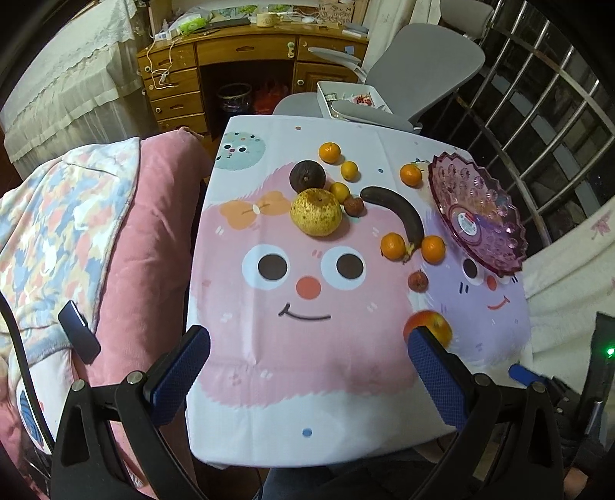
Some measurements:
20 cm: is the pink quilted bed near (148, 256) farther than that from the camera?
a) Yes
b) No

a)

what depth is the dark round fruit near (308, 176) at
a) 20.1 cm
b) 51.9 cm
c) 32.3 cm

c)

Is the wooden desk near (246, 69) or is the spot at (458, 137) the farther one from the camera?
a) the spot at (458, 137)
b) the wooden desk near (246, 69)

b)

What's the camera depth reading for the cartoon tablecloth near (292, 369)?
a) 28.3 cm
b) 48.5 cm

a)

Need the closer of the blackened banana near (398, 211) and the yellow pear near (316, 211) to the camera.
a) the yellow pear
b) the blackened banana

a)

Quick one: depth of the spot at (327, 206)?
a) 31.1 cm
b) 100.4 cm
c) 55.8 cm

a)

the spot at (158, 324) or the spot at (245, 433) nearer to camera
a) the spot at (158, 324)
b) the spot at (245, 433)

b)

